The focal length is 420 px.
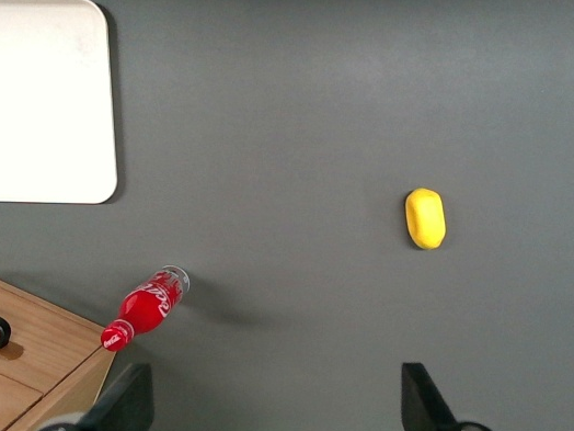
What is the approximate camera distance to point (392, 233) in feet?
1.938

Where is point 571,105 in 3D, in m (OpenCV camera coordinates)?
(0.378, -0.146, 0.549)

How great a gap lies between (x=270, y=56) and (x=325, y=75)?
0.253 ft

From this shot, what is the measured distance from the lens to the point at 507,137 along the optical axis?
1.838 feet

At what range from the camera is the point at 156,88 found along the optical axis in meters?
0.573

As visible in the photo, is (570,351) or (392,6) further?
(570,351)

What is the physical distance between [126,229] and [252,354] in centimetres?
26.2

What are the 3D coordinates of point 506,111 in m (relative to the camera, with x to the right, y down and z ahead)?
(0.293, -0.139, 0.555)

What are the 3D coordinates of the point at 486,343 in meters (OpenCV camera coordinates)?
(0.298, 0.191, 0.613)

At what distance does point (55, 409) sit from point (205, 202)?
30.7 centimetres

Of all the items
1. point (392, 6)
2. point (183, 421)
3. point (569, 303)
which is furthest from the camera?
point (183, 421)

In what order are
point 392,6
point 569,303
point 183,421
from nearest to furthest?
point 392,6, point 569,303, point 183,421

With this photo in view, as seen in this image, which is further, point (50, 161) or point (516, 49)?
point (50, 161)

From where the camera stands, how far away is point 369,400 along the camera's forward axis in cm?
63.8

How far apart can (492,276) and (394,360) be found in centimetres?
18.8

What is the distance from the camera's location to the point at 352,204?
1.924ft

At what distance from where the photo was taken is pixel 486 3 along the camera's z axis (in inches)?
21.01

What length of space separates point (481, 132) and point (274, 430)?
1.772ft

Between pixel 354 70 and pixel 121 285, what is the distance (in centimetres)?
45.1

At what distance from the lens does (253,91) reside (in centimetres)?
56.7

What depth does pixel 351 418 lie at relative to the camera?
64.5 centimetres

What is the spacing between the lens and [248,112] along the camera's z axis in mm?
572

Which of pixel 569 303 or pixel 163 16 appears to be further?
pixel 569 303
